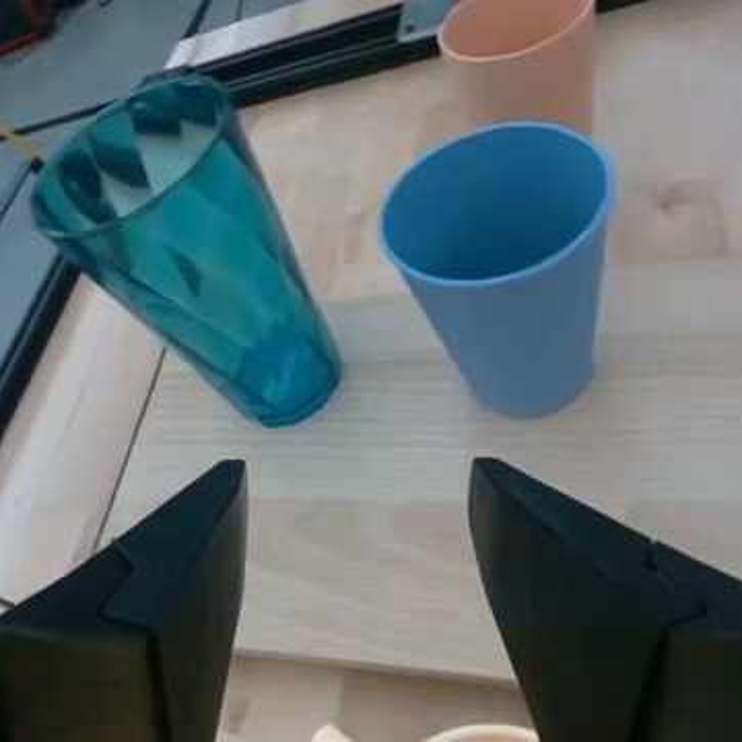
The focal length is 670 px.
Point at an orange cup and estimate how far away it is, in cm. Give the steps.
Position in the image: (530, 64)
Endpoints: (446, 66), (592, 66)
Apparent size = 592 − 446 = 146 px
Physical size ≈ 7.3 cm
Depth = focal length × physical size / apparent size = 670 × 7.3 / 146 = 33.5 cm
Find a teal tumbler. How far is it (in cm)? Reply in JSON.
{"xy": [155, 209], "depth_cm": 22.7}
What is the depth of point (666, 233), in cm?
37.8
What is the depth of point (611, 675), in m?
0.067
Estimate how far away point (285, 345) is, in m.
0.307
